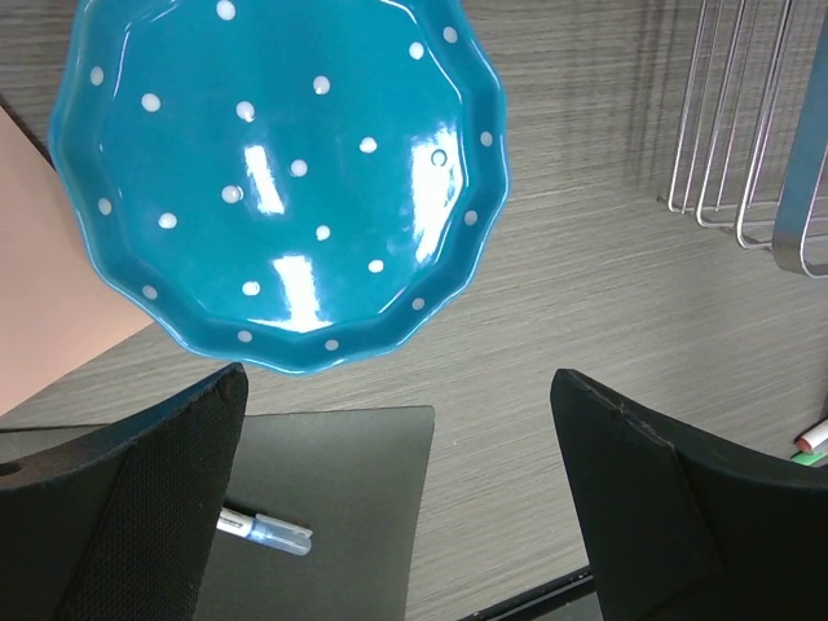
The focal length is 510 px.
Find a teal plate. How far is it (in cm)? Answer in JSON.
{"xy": [282, 168], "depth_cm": 23.3}
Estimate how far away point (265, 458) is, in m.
0.291
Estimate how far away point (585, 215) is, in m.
0.316
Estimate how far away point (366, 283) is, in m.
0.267
